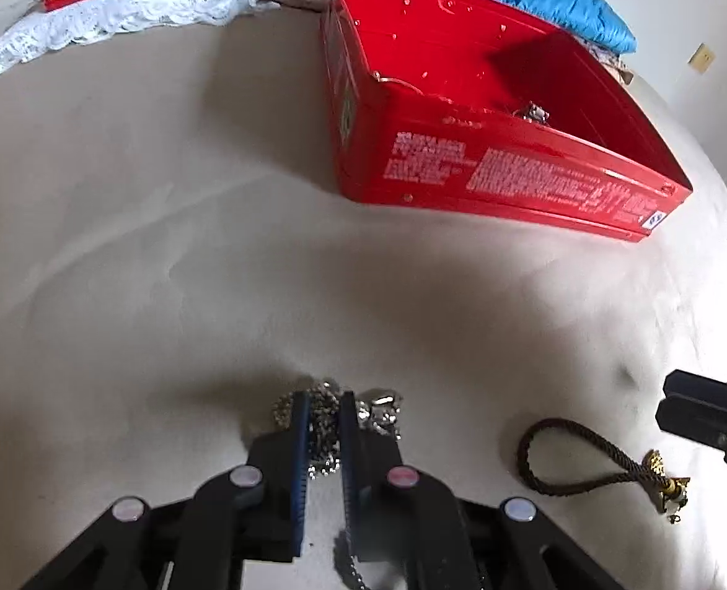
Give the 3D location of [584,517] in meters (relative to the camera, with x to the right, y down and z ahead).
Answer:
(0.109, 0.103, 0.137)

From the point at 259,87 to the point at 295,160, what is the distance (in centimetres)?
7.9

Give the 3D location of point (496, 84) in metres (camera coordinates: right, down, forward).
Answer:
(0.127, -0.194, 0.299)

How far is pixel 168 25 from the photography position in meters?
0.25

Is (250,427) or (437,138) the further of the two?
(437,138)

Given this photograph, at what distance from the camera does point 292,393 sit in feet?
0.41

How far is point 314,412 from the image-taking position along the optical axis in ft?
0.39

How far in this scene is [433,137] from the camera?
0.504ft

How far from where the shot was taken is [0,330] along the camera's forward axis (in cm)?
11.3

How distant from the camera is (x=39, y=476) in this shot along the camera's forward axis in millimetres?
94

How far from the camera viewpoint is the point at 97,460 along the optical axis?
0.346 ft

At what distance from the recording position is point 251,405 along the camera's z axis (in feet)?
0.43

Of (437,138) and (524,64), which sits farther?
(524,64)

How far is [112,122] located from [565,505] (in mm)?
326

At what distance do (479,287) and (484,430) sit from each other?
68mm

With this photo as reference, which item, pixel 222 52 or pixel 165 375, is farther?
pixel 222 52

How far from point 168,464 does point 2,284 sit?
0.13 m

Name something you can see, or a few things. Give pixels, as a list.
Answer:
- silver chain (322, 438)
